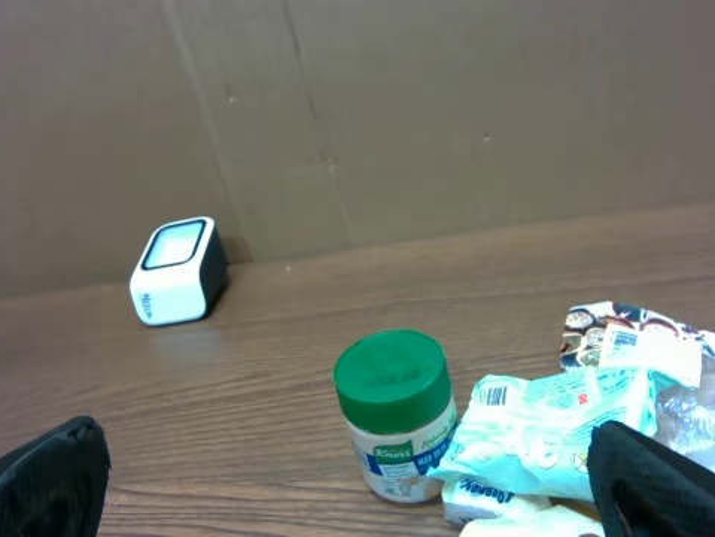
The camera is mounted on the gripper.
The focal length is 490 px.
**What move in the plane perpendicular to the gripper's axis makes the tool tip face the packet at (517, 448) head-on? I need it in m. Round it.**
0.08 right and 0.11 down

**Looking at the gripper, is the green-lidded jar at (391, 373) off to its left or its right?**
right

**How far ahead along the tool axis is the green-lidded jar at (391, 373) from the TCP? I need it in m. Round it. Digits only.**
0.15

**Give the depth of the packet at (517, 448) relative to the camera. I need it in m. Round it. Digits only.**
0.24

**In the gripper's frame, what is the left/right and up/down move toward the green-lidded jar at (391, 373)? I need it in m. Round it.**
0.02 right and 0.10 down

